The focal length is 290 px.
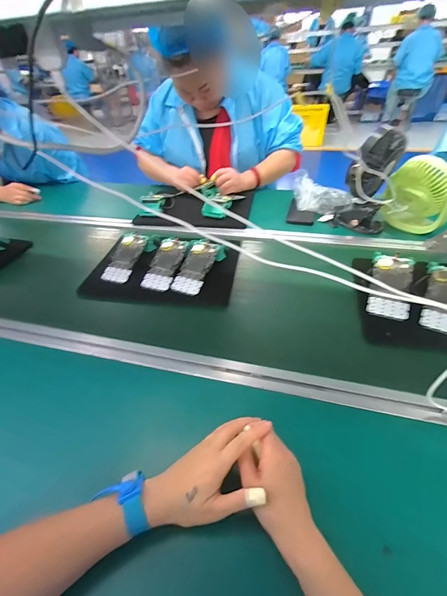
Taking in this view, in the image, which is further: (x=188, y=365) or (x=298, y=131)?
(x=298, y=131)

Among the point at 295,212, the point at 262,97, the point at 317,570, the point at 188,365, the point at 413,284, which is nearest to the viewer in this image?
the point at 317,570

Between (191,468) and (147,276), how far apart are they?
0.433 m

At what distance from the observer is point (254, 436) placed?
1.098 ft

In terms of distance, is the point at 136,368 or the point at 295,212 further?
the point at 295,212

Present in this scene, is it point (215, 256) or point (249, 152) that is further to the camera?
point (249, 152)

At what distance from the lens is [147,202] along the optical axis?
0.877 metres

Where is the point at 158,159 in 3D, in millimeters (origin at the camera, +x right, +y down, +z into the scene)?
(-252, -535, 1107)

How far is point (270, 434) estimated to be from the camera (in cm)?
34.0

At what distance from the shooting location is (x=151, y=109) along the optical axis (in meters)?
1.093

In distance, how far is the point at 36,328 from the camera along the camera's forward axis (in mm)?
597

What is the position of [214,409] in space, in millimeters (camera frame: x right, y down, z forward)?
(-17, 216, 558)

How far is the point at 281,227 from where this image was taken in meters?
0.897

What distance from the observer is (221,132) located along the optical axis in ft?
3.202

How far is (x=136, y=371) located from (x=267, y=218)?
0.629 meters

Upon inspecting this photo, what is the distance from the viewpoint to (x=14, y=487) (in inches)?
33.54

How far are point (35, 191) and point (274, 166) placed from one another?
0.848 m

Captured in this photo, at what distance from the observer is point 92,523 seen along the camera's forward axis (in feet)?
1.006

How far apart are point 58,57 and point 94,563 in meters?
0.572

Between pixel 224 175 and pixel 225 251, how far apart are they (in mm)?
415

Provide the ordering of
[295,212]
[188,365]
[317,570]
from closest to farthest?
[317,570] < [188,365] < [295,212]

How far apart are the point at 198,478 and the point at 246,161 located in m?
0.976

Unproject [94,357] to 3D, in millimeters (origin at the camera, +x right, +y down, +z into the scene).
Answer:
(-241, 112, 537)
